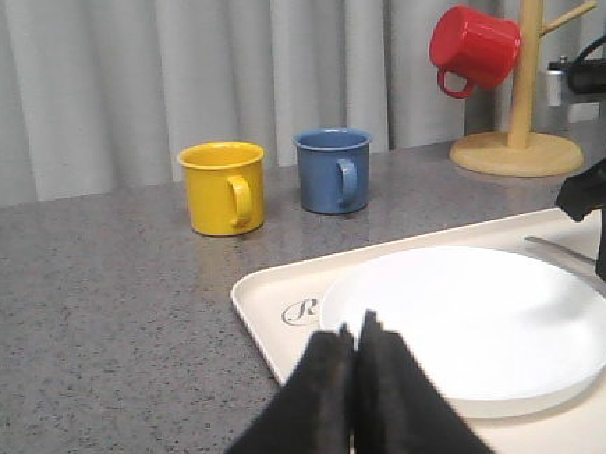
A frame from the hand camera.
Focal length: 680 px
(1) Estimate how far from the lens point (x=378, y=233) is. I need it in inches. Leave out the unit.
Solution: 24.1
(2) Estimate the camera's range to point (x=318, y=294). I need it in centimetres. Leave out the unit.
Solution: 50.8
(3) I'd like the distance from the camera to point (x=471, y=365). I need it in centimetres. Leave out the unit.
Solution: 40.6
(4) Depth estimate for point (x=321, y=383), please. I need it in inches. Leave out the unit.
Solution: 3.9
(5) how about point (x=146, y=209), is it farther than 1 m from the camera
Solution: No.
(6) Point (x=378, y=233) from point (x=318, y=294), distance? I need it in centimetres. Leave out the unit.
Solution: 12.7
